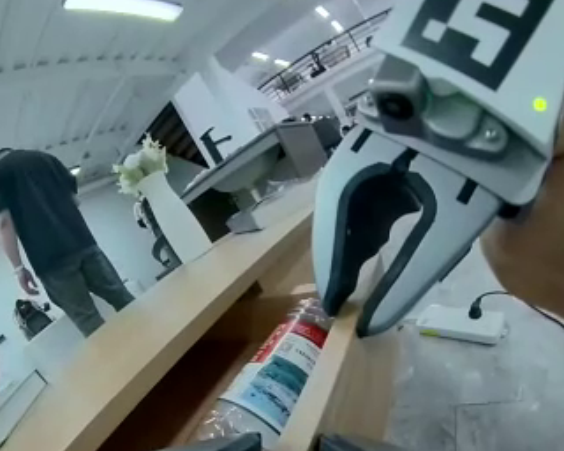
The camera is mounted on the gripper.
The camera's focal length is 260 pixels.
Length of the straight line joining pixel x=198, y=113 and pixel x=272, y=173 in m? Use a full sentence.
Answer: The Euclidean distance from pixel x=198, y=113 to pixel x=272, y=173 measures 3.44 meters.
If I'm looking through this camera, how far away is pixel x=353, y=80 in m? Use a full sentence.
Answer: Looking through the camera, pixel x=353, y=80 is about 5.69 meters away.
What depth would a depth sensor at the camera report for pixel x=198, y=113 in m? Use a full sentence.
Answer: The photo places pixel x=198, y=113 at a depth of 4.35 meters.
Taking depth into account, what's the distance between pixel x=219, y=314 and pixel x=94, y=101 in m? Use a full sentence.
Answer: Between pixel x=219, y=314 and pixel x=94, y=101, the distance is 4.55 meters.
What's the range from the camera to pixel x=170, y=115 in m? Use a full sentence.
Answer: Measured from the camera, pixel x=170, y=115 is 4.76 meters away.
